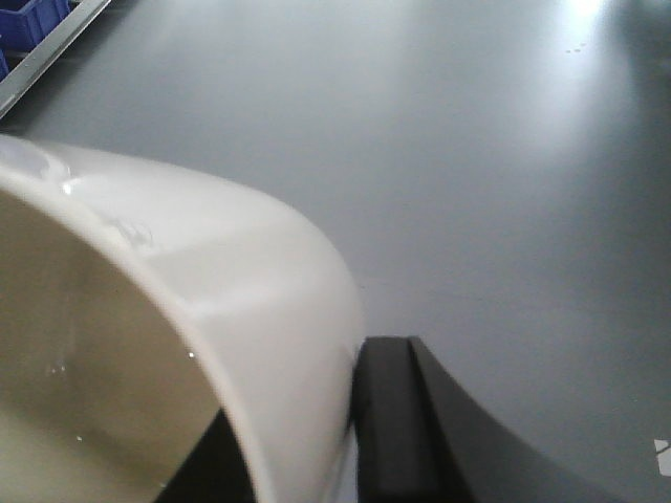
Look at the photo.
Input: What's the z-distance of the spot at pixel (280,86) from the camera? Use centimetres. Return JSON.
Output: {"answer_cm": 198.0}
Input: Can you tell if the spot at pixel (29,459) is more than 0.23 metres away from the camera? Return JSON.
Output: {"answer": false}
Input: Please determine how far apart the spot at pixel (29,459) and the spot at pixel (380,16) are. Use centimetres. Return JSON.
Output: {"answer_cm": 231.9}
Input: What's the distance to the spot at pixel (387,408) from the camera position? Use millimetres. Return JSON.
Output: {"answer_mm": 96}
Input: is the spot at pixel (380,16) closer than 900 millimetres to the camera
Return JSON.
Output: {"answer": false}
